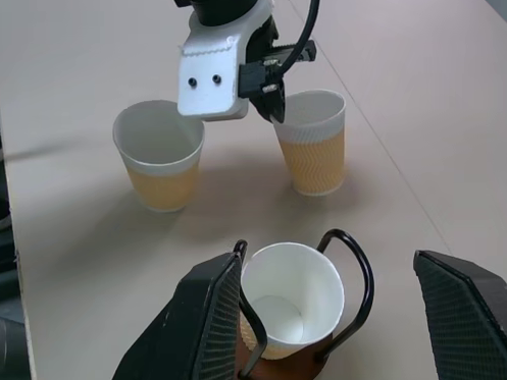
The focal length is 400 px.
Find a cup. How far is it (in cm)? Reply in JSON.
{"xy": [158, 142], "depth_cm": 35.9}
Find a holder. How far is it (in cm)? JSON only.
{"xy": [283, 376], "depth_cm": 31.6}
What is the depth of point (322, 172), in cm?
39.3
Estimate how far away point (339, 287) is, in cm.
27.4
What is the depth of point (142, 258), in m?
0.356
